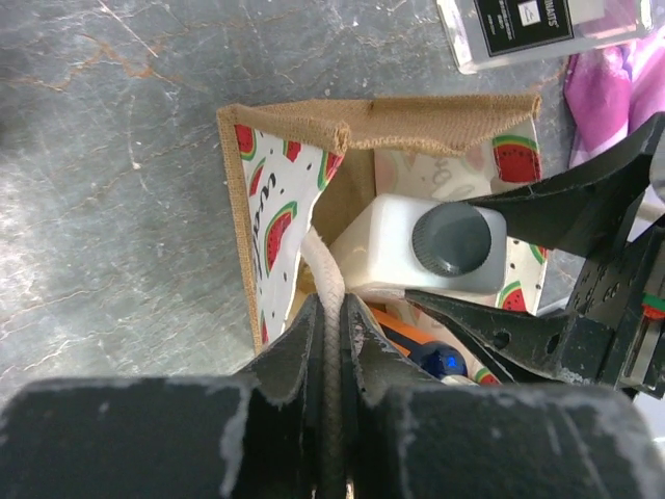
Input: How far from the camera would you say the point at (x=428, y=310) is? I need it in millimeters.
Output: 221 millimeters
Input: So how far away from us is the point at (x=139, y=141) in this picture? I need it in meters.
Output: 0.267 meters
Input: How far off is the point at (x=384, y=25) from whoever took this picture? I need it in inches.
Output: 13.2 inches
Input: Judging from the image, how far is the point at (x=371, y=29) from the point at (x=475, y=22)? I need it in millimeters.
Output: 88 millimeters
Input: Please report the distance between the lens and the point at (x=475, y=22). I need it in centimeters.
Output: 33.6 centimeters
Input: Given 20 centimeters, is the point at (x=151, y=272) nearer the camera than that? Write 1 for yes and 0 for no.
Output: 0
